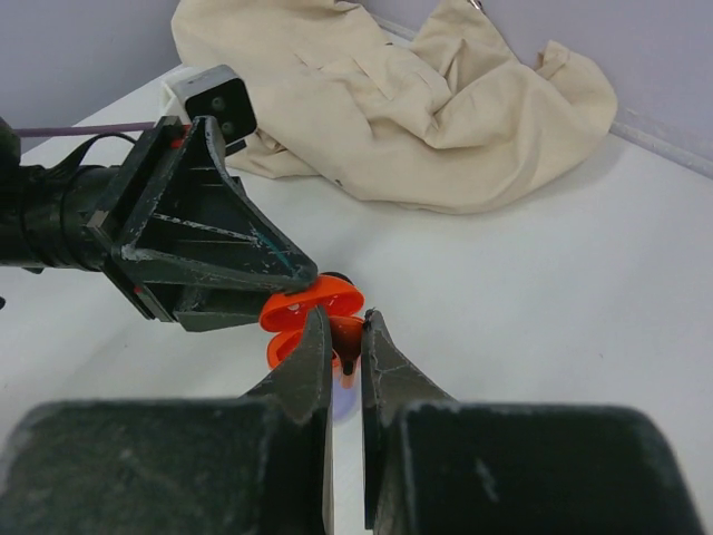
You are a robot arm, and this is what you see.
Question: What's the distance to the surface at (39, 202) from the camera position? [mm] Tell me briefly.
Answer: About 216 mm.

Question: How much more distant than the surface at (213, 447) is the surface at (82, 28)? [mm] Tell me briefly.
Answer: Around 534 mm deeper.

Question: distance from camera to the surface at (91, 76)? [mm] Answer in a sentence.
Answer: It's roughly 602 mm from the lens.

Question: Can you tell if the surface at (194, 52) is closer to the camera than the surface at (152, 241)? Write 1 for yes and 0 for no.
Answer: 0

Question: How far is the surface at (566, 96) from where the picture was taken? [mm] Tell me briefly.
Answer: Around 413 mm.

